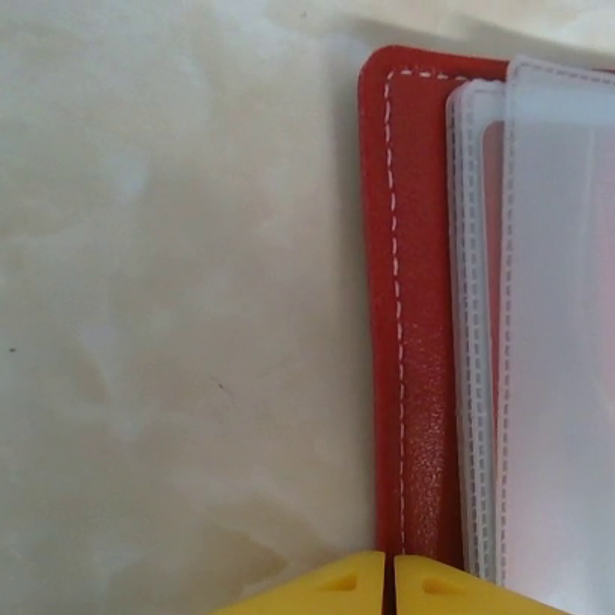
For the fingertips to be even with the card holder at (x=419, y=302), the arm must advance 0.016 m.
